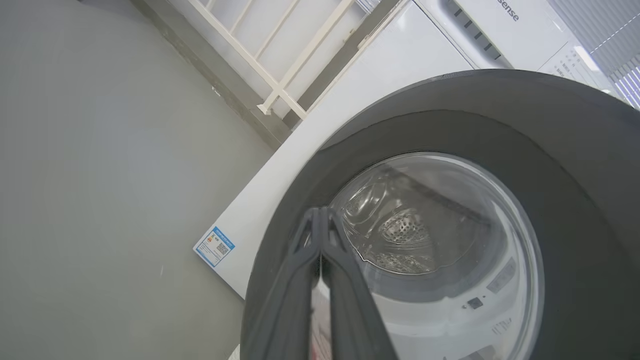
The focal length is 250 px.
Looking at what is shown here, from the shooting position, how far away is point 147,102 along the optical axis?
0.905m

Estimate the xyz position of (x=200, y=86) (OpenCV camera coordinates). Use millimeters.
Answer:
(-633, -557, 1246)

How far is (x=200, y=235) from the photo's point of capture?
27.96 inches

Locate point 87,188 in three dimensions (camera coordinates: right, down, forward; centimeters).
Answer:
(-57.6, -1.0, 57.0)

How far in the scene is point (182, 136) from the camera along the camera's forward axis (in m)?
0.923

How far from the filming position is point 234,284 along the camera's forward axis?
0.639 m

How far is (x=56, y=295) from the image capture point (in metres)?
0.416

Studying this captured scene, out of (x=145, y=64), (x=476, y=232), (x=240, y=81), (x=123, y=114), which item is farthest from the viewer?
(x=240, y=81)

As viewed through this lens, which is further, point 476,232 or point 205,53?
point 205,53

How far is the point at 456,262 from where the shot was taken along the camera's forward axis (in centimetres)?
50.2

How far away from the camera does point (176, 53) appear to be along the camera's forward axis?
4.278 ft

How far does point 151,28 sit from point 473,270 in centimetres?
184.4

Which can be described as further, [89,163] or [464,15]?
[89,163]

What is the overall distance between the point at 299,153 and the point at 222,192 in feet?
1.729

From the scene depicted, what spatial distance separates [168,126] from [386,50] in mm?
857

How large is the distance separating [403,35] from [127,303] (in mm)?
731

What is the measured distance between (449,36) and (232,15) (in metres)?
1.332

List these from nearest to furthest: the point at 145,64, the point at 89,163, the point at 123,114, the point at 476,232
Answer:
the point at 476,232 < the point at 89,163 < the point at 123,114 < the point at 145,64

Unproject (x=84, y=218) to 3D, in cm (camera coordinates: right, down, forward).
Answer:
(-53.8, 5.9, 52.6)

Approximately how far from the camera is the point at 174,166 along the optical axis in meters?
0.808

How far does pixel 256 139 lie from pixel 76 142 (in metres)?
0.774

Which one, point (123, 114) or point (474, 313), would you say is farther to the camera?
point (123, 114)

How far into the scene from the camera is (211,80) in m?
1.288
